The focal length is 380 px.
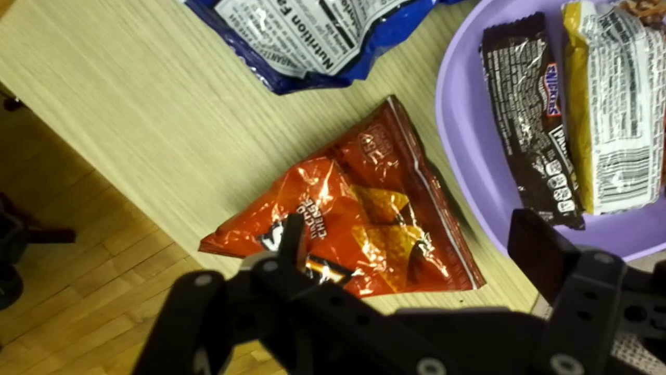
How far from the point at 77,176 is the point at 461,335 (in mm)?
1232

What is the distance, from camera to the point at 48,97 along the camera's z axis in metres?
0.234

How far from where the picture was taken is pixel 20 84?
9.11 inches

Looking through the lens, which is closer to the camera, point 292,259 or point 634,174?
point 292,259

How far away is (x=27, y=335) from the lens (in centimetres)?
130.4

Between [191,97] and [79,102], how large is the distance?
0.071 meters

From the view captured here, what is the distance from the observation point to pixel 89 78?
9.00 inches

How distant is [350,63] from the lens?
0.169 meters

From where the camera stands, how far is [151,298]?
1.226 metres

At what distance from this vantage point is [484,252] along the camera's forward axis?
270 mm

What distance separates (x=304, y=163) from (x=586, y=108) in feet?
0.498

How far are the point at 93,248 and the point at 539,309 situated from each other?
124.7 cm

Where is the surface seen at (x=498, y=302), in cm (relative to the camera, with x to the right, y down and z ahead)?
(12.2, 9.0, 28.8)

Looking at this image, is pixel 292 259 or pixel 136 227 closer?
pixel 292 259

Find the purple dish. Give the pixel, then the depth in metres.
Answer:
(460, 120), 0.231 metres

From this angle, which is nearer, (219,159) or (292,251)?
(292,251)

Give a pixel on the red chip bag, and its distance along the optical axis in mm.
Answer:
(359, 203), 210 mm

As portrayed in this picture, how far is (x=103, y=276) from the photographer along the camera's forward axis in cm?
119.5

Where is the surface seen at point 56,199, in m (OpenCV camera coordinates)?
(-0.802, 0.047, 1.091)
